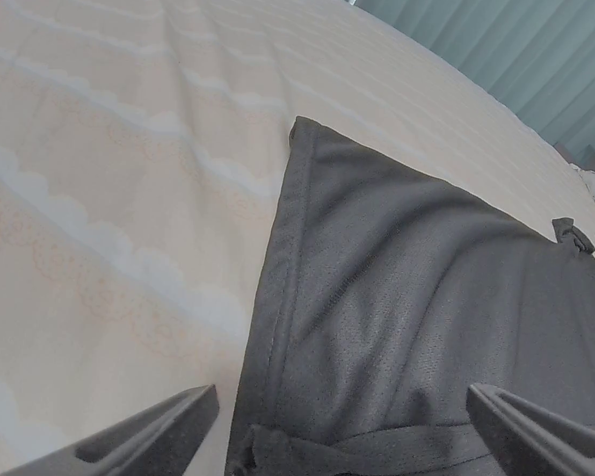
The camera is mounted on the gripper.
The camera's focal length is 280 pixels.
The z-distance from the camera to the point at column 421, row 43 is 1166 mm.
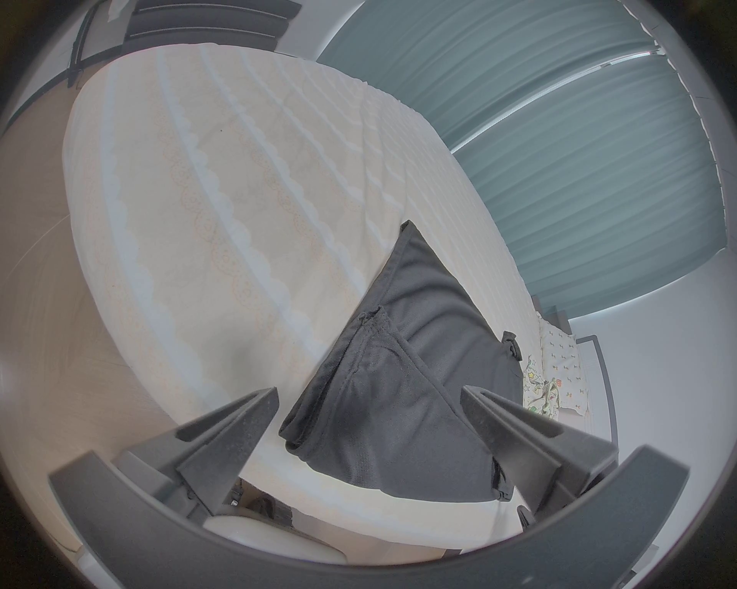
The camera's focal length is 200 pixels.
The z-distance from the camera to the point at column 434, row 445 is 184 mm.
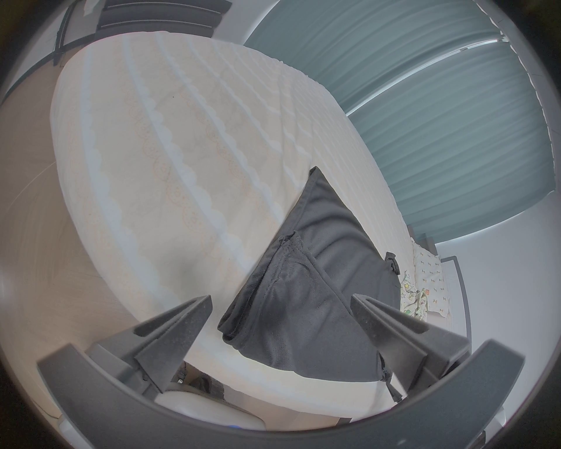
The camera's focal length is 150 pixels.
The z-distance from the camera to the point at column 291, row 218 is 201 mm.
